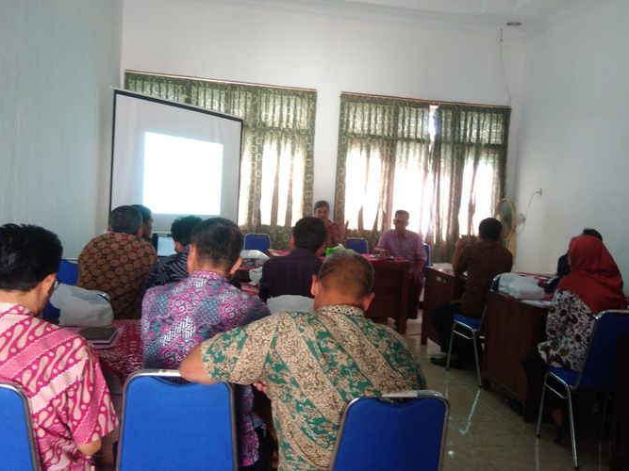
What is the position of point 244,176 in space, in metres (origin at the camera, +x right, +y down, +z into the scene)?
(-0.89, -0.75, 7.09)

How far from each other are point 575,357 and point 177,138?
4518 mm

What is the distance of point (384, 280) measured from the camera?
19.4 ft

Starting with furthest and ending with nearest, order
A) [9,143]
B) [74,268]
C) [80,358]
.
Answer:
[74,268] > [9,143] > [80,358]

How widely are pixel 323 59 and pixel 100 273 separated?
494 centimetres

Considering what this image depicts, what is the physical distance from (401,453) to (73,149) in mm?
4021

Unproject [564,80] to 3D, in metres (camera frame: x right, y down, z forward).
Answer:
(2.97, -1.84, 6.54)

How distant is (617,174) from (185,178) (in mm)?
4526

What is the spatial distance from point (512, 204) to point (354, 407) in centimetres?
595

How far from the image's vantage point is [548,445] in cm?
332

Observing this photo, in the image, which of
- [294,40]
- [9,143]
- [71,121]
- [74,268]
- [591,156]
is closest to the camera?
[9,143]

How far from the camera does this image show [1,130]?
291cm

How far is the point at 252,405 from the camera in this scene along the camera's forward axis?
1.95m

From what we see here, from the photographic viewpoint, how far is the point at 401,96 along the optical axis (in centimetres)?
733

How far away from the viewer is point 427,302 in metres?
5.60

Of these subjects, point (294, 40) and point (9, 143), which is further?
point (294, 40)

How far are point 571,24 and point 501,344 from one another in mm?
4366

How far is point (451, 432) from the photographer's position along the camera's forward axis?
341 cm

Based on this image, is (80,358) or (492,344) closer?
(80,358)

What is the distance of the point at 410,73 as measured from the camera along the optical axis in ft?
24.1

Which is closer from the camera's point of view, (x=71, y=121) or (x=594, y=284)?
(x=594, y=284)

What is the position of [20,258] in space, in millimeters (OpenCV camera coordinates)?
(-782, 61, 1482)

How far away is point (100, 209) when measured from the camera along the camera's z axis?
5814 millimetres
